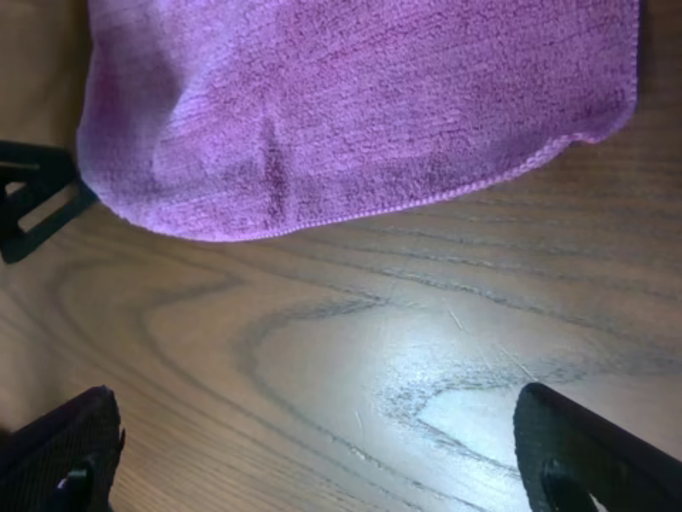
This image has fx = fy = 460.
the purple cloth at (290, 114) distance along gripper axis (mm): 150
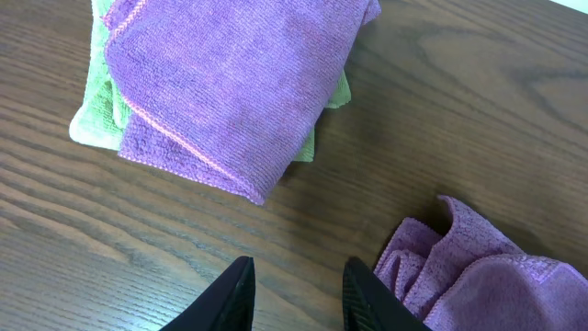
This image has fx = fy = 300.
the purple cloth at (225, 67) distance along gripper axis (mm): 104
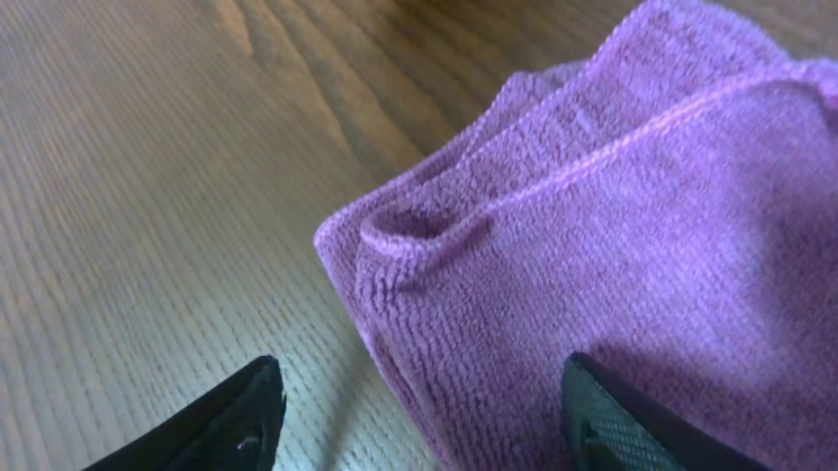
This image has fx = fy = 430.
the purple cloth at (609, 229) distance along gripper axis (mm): 30
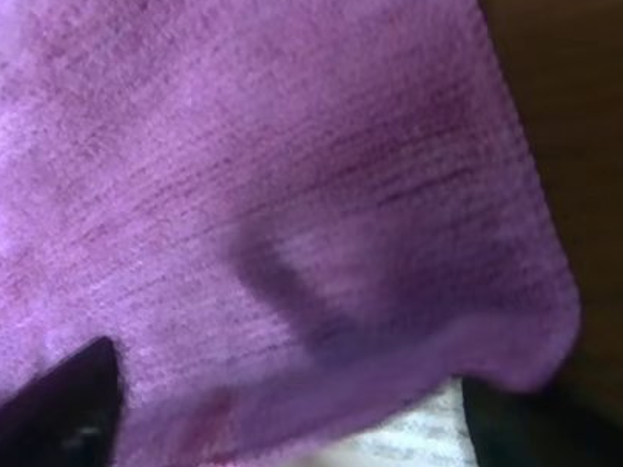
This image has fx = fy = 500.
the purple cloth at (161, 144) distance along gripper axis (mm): 42
